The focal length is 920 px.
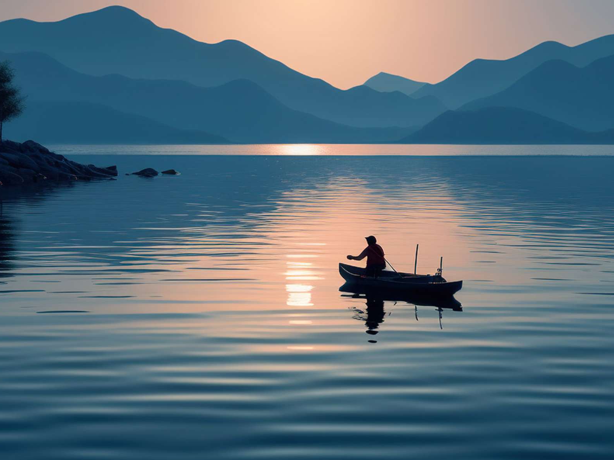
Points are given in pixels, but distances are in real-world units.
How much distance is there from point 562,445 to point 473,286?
1425 cm

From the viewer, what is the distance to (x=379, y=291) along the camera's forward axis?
24.0m

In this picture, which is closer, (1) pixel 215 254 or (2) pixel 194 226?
(1) pixel 215 254

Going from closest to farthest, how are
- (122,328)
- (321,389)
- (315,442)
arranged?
1. (315,442)
2. (321,389)
3. (122,328)

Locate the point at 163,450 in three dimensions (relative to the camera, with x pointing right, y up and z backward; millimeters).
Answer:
(-1730, -2658, -11003)

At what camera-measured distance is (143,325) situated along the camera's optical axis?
1921cm

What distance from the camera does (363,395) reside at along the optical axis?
13.7 meters

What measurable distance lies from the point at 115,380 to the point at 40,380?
3.87 ft

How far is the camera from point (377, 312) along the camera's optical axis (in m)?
21.6

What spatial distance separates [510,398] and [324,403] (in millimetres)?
2783

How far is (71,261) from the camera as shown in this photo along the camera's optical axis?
30.8m

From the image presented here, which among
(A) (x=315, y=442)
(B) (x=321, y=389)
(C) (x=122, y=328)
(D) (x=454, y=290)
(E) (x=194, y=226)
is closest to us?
(A) (x=315, y=442)

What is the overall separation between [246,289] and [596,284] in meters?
9.82

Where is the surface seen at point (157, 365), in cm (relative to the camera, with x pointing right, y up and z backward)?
(-252, -230, -1542)

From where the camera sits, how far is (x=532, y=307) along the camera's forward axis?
22.0 metres

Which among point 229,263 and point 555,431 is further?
point 229,263

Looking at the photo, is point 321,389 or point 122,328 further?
point 122,328

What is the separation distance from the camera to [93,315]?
2037cm

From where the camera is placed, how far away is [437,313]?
2123cm

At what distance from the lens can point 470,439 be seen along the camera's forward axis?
11682mm

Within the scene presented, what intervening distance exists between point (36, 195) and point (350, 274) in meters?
50.8

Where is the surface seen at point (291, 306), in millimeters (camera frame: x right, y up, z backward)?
(-384, -1835, -22044)

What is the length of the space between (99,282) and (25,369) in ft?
35.6
